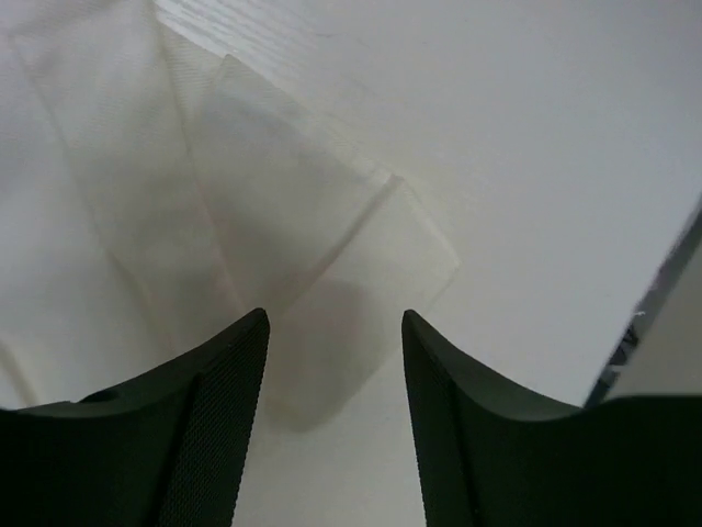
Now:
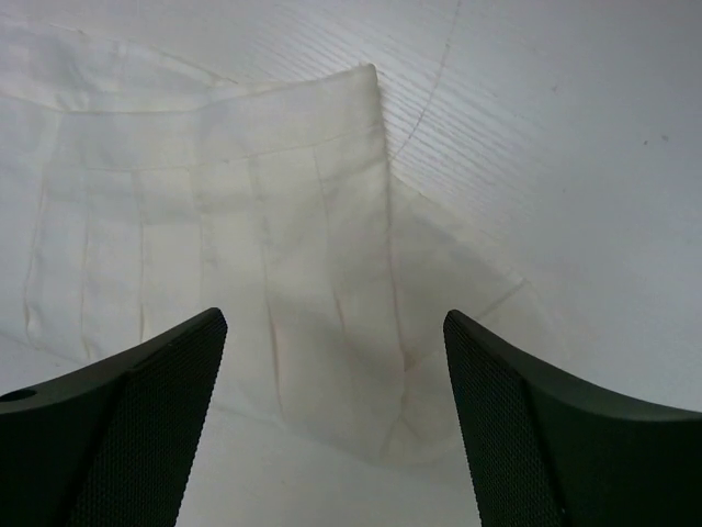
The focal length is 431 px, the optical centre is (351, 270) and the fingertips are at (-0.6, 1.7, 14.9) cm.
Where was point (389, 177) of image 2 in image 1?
[162, 31]
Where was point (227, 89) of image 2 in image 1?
out of view
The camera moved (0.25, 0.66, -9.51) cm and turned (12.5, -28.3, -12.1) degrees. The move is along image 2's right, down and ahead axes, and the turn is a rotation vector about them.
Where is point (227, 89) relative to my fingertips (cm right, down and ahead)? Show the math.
Match in image 1: out of view, so can't triangulate
Depth ≈ 25.7 cm
Right of the camera = (x - centre x) · depth / focal length = (227 - 351) · 25.7 / 431 = -7.4 cm
Down from the camera = (y - centre y) · depth / focal length = (89 - 270) · 25.7 / 431 = -10.8 cm
Offset = (right, down, depth) - fingertips = (-7.4, -10.8, 25.7) - (-0.6, 1.7, 14.9) = (-6.8, -12.5, 10.8) cm
Is that point where the fingertips would close? no
